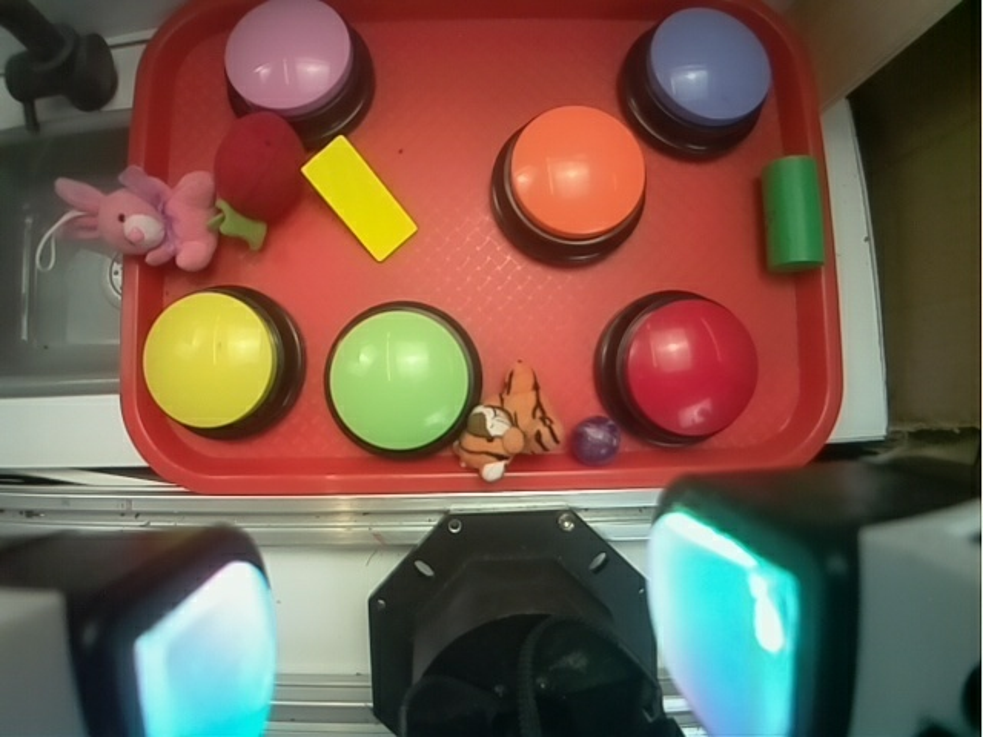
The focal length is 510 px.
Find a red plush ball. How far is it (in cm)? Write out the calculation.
Pixel: (258, 163)
Opposite edges: (245, 215), (278, 116)
Apparent span = sqrt((278 - 245)^2 + (215 - 116)^2) = 104 px
Physical span: about 5.4 cm
Depth = focal length * physical span / apparent span = 510 * 5.4 / 104 = 26.5 cm
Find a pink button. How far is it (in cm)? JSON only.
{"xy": [294, 59], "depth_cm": 26.1}
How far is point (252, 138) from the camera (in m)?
0.253
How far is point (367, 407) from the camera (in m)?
0.261
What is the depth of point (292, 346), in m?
0.279
